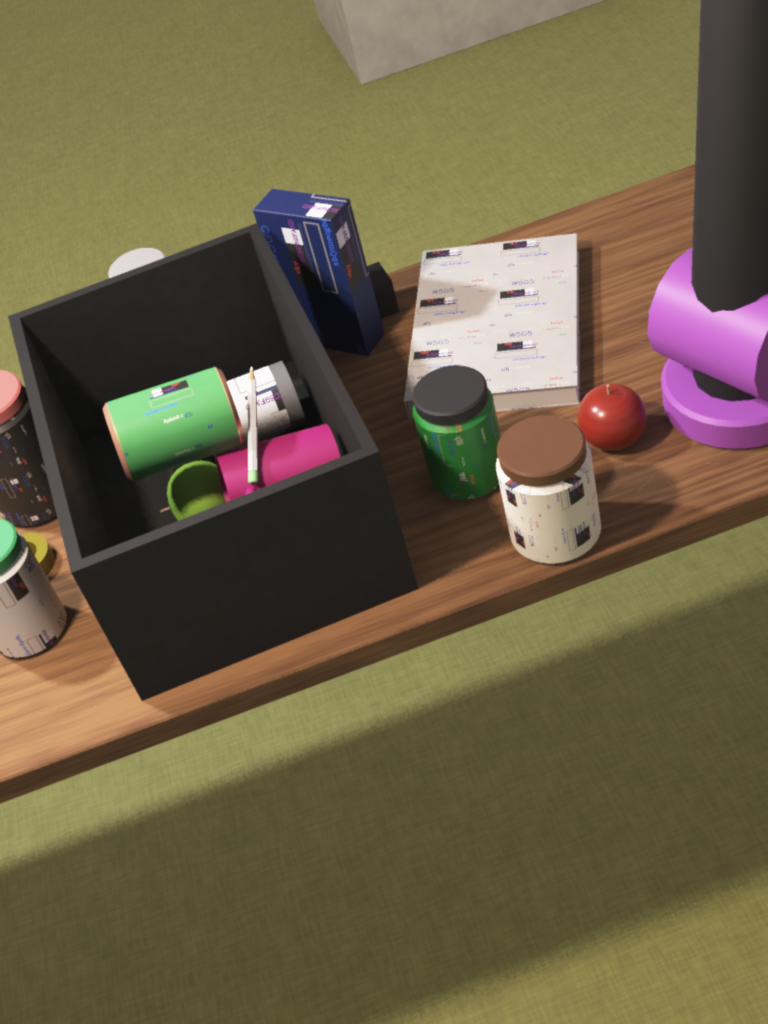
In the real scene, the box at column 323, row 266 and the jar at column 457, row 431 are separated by 0.28 metres, point to point.
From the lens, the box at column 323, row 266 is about 1.40 metres away.
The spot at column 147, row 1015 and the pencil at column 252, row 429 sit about 0.93 metres from each other.
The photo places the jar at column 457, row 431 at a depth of 1.22 metres.
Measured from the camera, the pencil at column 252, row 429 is 1.23 metres away.
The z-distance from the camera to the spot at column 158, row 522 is 1.35 metres.
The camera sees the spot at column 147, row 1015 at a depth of 1.78 metres.
